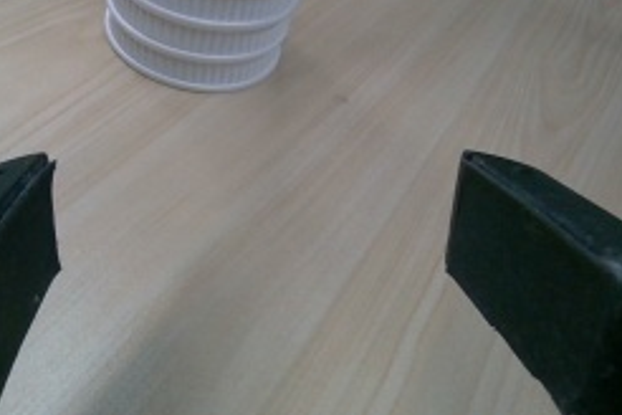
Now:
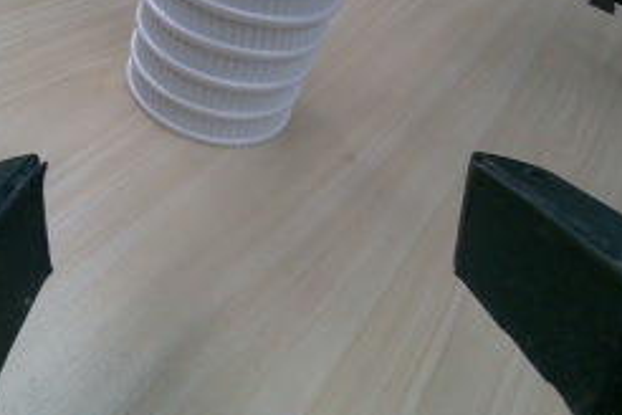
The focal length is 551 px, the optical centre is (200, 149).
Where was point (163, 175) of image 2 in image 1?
[144, 124]
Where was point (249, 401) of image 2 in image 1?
[237, 346]
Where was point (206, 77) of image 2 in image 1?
[182, 16]
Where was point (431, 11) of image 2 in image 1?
out of view
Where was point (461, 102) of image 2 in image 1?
[461, 39]
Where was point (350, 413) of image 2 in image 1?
[344, 355]
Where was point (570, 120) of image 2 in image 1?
[577, 52]
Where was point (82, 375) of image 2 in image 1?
[60, 326]
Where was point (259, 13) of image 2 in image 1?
out of view
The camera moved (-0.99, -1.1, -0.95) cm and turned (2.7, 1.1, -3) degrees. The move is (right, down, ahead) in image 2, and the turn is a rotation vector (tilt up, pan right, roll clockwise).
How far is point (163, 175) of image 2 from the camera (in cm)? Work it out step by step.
In image 1: (144, 124)
Lens distortion: small
Corrected for the turn = (144, 124) rotated by (-2.7, -1.1, 3) degrees = (134, 147)
Disparity in x = 134 − 163 = -29 px
Pixels from centre = 134 − 200 = -66 px
Depth = (focal length × move right − pixels from centre × move ahead) / disparity = (551 × (-0.99) − (-66) × (-0.95)) / (-29) = (-545.49 − 62.7) / (-29) = -608.19 / (-29) = 21.0 cm
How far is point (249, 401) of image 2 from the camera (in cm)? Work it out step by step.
In image 1: (237, 346)
Lens distortion: small
Corrected for the turn = (237, 346) rotated by (-2.7, -1.1, 3) degrees = (216, 377)
Disparity in x = 216 − 249 = -33 px
Pixels from centre = 216 − 200 = 16 px
Depth = (focal length × move right − pixels from centre × move ahead) / disparity = (551 × (-0.99) − 16 × (-0.95)) / (-33) = (-545.49 − (-15.2)) / (-33) = -530.29 / (-33) = 16.1 cm
